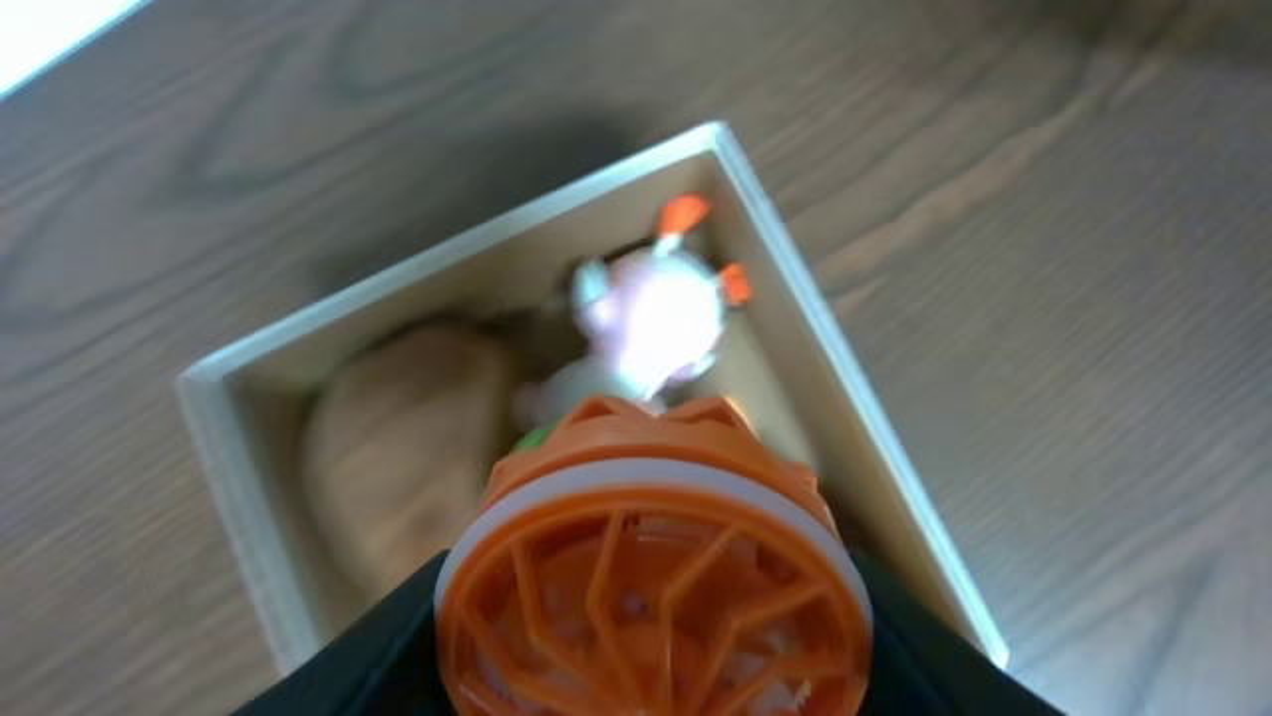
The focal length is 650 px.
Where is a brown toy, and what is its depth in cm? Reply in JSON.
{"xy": [408, 424], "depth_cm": 21.1}
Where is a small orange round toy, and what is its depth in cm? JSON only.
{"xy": [650, 589], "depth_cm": 7.0}
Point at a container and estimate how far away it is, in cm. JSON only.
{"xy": [267, 388], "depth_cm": 22.0}
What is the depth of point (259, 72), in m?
0.327
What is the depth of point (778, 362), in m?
0.266
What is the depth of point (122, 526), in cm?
29.6
